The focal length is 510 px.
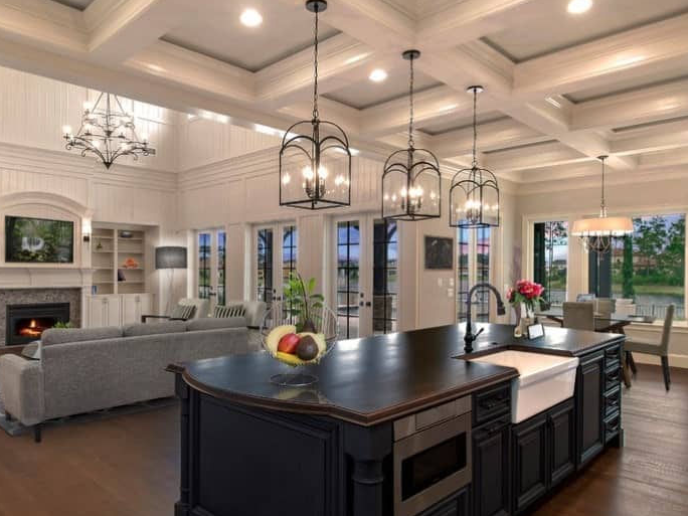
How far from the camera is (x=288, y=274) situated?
9.03 m

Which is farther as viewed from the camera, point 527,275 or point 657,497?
point 527,275

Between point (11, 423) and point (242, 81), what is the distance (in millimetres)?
3716

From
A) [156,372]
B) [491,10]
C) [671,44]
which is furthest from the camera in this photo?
[156,372]

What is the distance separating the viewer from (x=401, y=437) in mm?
2007

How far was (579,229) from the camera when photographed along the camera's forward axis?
23.7ft

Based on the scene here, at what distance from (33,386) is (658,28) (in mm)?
5535

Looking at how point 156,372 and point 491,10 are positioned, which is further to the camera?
point 156,372

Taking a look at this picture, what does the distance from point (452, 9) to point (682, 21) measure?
1.72 m

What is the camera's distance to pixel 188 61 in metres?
4.23

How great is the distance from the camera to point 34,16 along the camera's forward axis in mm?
3416

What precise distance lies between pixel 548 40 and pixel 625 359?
457 centimetres

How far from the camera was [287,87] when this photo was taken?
446 cm

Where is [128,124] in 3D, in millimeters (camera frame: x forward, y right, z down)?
(7733, -3322, -2052)

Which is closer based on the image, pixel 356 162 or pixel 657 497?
pixel 657 497

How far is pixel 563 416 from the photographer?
10.9 feet

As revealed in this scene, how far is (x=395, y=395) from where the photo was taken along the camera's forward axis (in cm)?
212

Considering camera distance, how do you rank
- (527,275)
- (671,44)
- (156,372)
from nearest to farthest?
(671,44)
(156,372)
(527,275)

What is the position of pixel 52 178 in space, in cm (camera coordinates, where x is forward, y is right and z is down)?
(952, -560, -153)

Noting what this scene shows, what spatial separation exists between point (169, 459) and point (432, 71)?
358cm

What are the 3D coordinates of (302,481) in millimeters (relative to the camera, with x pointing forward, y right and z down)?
(2078, -175, 921)

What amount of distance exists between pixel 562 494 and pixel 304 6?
3456 millimetres

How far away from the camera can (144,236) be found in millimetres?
11365
